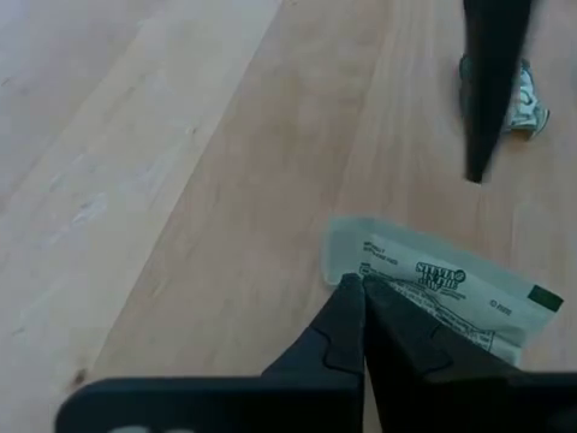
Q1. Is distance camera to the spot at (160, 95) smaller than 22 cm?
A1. Yes.

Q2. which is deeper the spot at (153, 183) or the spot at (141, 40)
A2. spot at (141, 40)

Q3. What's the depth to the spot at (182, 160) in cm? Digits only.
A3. 11.4

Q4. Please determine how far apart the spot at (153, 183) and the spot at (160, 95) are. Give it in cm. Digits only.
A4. 3.2

